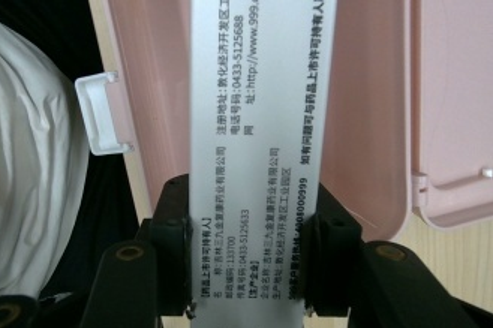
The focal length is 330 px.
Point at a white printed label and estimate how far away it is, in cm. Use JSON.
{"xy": [261, 41], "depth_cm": 6.9}
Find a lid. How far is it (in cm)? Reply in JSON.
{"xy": [430, 59], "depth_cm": 20.1}
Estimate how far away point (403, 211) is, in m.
0.20
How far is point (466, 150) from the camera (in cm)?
23.2
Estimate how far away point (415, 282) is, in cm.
6.1
